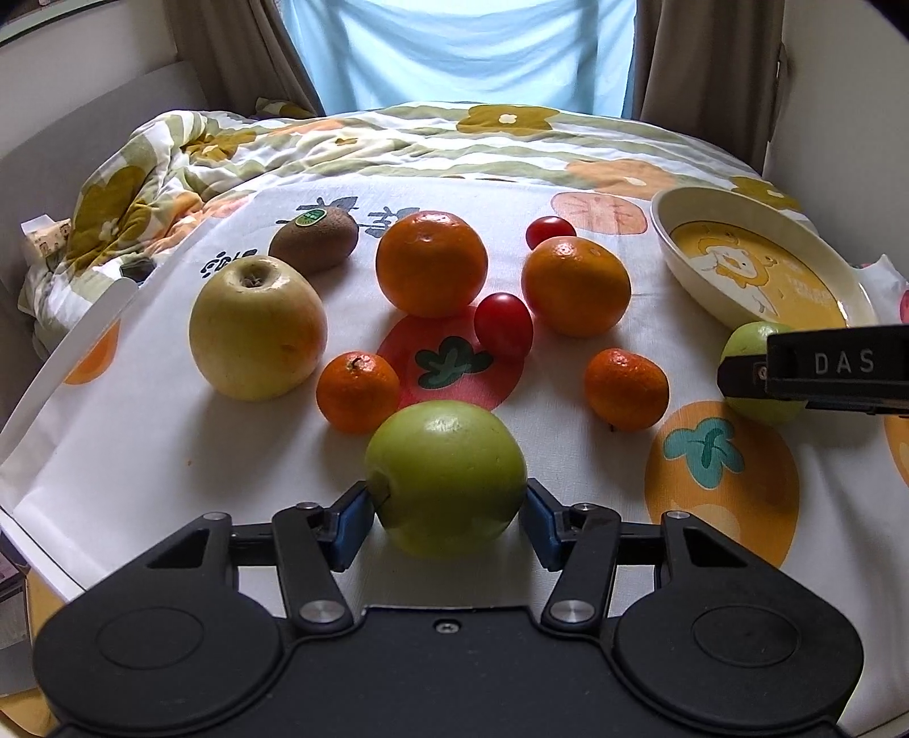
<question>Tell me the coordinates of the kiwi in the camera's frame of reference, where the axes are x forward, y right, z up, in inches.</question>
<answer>(10.0, -3.4, 4.0)</answer>
